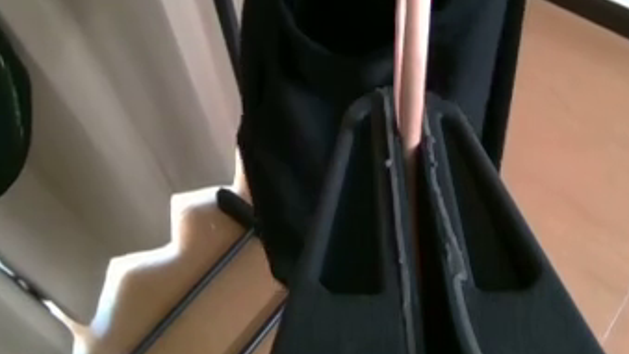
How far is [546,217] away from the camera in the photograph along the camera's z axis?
126.2 centimetres

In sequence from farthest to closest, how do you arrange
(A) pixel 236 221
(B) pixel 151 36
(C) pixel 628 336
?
1. (A) pixel 236 221
2. (C) pixel 628 336
3. (B) pixel 151 36

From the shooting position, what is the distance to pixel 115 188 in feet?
3.431

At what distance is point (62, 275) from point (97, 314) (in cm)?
16.8

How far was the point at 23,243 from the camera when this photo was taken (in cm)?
95.5

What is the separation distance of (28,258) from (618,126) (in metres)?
1.237

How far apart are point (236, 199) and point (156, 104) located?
1.074 feet

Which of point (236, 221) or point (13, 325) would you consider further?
point (236, 221)

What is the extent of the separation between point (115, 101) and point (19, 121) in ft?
1.080

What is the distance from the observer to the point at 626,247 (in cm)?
120.4

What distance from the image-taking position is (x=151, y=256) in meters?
1.273

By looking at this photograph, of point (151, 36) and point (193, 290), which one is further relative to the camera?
point (193, 290)

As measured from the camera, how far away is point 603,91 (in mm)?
1423

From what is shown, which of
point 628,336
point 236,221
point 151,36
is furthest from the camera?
point 236,221

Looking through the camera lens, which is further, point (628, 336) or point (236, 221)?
point (236, 221)

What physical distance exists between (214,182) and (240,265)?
187 mm

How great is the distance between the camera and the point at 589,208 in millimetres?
1263

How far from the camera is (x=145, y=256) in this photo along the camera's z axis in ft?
4.160

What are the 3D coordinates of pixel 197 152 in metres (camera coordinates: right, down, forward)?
(-0.226, -0.049, 1.207)

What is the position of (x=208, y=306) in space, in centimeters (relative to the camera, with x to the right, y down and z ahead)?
(-20.4, 25.2, 122.3)

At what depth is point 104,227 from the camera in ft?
3.747

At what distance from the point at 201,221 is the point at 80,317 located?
0.299 m

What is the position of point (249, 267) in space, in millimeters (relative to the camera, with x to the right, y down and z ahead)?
(-129, 182, 1256)
